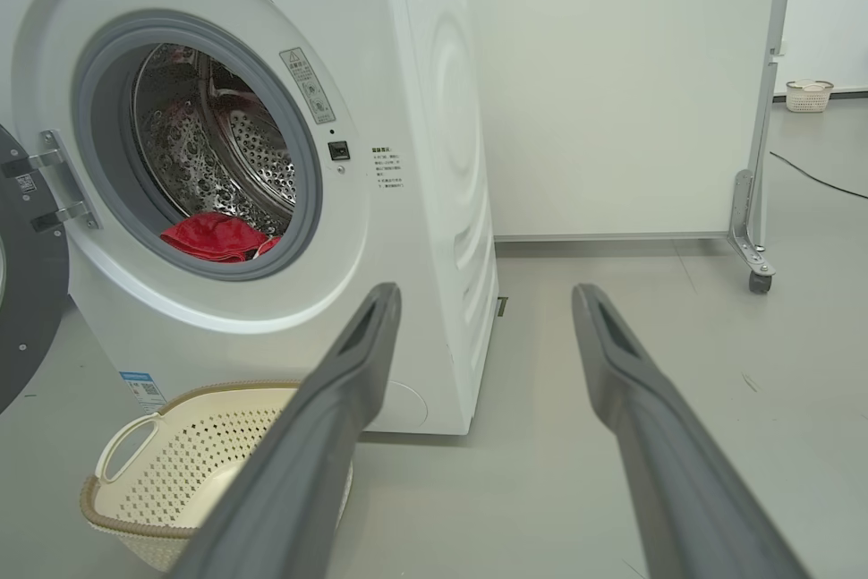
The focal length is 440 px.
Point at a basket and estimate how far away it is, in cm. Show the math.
Pixel: (148, 504)
Edges: (117, 536), (225, 384)
Size in the image = √((225 - 117)² + (536 - 384)²) = 186 px
Actual size ≈ 24.1 cm
Depth = focal length × actual size / size in the image = 440 × 24.1 / 186 = 57.0 cm
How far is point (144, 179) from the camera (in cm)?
62.7
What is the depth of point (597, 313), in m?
0.10
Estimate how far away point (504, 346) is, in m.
0.93
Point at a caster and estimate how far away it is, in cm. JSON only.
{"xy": [757, 282], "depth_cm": 96.8}
